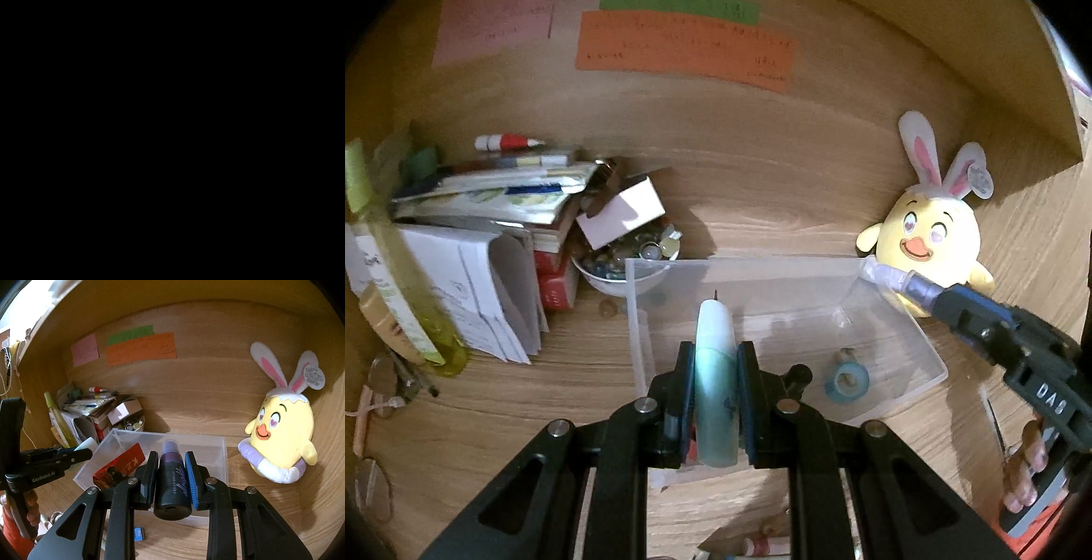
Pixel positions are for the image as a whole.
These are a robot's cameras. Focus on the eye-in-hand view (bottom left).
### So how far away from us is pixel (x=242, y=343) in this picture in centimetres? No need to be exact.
22 cm

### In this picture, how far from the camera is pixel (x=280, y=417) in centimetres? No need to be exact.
16 cm

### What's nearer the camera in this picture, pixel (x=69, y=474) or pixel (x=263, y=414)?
Pixel (x=263, y=414)

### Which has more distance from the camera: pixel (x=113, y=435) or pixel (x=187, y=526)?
Pixel (x=113, y=435)

